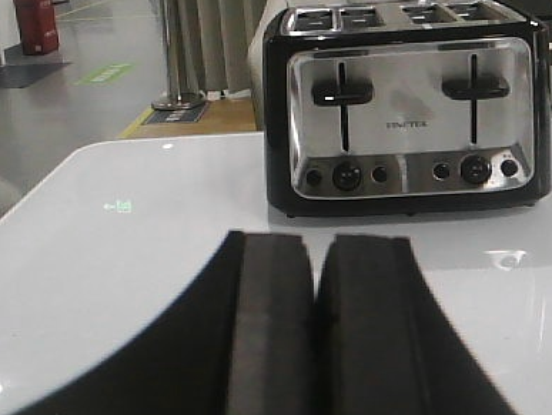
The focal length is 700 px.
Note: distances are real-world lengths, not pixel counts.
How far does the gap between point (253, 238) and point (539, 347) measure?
1.275 feet

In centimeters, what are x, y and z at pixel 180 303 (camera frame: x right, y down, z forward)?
(-1.3, 1.3, 9.7)

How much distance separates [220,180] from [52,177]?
0.211 meters

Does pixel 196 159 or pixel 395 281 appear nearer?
pixel 395 281

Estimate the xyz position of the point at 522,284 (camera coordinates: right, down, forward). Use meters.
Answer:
(0.185, 0.057, 0.526)

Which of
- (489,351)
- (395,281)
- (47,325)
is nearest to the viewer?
(395,281)

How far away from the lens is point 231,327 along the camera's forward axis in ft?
0.304

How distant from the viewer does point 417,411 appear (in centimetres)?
7.7

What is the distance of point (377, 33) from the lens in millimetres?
590

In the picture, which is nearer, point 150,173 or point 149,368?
point 149,368

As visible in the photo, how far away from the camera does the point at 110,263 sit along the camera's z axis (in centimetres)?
63.1

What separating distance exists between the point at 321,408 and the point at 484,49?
0.557m

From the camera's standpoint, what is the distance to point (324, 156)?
0.636 m

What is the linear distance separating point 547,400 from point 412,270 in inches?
13.67

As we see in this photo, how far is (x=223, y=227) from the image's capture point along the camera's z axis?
26.56 inches

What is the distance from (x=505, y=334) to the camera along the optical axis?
1.545 feet

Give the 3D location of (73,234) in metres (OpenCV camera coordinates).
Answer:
(-0.193, 0.024, 0.694)

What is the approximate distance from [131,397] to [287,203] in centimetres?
58.0

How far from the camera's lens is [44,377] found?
1.589 feet

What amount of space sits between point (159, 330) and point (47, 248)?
61.1cm

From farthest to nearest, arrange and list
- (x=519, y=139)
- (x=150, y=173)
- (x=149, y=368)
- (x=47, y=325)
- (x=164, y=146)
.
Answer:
(x=164, y=146) > (x=150, y=173) > (x=519, y=139) > (x=47, y=325) > (x=149, y=368)

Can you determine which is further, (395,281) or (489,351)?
(489,351)

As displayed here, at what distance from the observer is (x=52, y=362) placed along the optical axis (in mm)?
499
